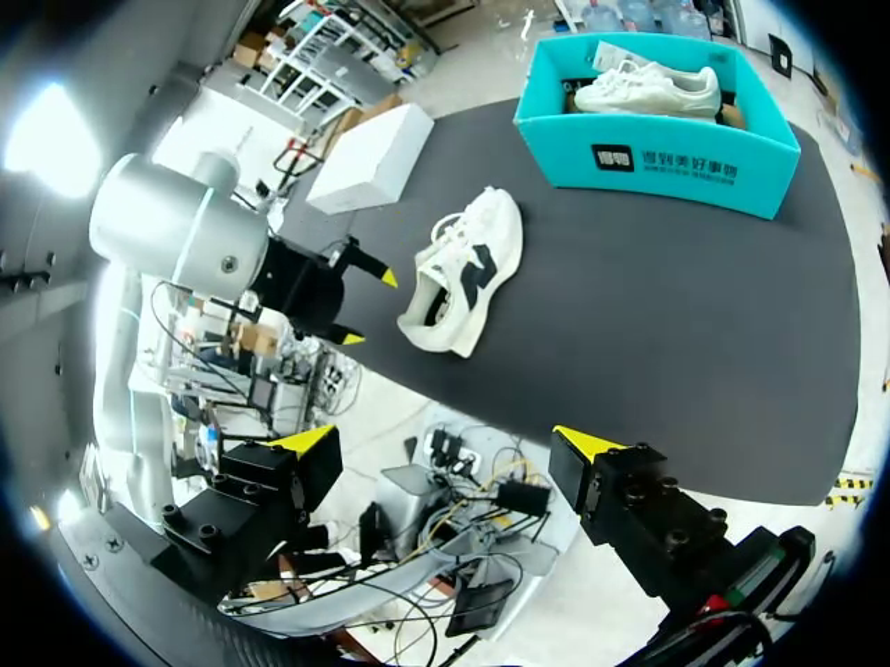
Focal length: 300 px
Hey, how wide's the shoe at (x=474, y=253)?
a: 0.125 metres
b: 0.074 metres
a
I need the actual distance from the shoe at (x=474, y=253) to the white shoebox at (x=366, y=170), not the on-screen one.
a: 0.223 metres
b: 0.426 metres
b
What's the distance to the white shoebox from the camera position?
a: 0.437 metres
b: 0.633 metres
b
